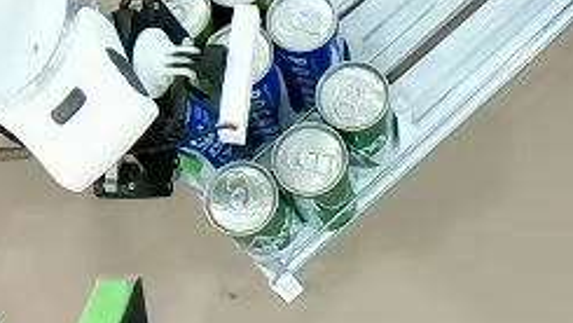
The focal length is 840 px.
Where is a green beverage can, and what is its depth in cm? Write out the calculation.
Pixel: (354, 106)
Opposite edges: (325, 123), (388, 108)
Apparent size = √((388 − 325)² + (123 − 108)²) = 65 px
True size ≈ 4.5 cm
Depth = focal length × true size ÷ apparent size = 840 × 4.5 ÷ 65 = 58.2 cm
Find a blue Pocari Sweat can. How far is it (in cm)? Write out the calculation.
Pixel: (302, 15)
Opposite edges: (278, 56), (343, 39)
Apparent size = √((343 − 278)² + (56 − 39)²) = 67 px
True size ≈ 4.9 cm
Depth = focal length × true size ÷ apparent size = 840 × 4.9 ÷ 67 = 61.4 cm
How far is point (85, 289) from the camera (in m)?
0.683
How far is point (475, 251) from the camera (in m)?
0.673
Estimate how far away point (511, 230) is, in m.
0.677
